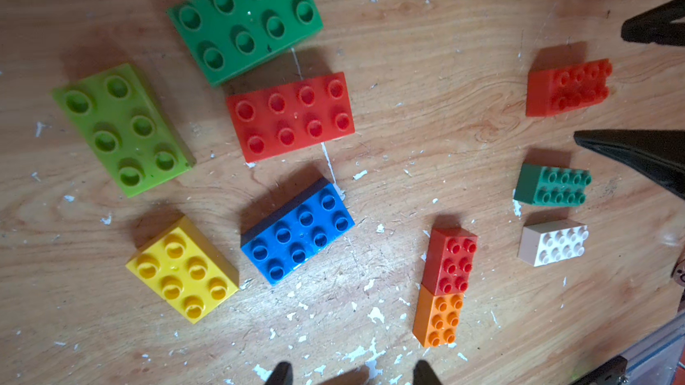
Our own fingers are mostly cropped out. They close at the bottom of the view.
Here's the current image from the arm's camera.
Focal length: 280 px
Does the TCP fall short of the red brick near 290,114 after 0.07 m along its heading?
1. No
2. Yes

2.

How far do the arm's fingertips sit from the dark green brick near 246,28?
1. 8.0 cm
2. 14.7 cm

2.

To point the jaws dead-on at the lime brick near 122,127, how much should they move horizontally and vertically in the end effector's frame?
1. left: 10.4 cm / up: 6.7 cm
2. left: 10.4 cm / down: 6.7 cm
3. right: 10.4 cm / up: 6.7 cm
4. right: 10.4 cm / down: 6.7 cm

1.

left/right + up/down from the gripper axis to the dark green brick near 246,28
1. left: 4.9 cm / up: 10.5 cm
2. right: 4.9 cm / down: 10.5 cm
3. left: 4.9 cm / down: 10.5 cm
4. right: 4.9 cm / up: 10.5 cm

1.

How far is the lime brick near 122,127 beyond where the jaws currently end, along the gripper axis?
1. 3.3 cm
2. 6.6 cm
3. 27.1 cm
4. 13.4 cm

2.

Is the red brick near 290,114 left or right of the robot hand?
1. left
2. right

1.

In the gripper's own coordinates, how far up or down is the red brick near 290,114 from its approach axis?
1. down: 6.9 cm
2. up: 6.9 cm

2.

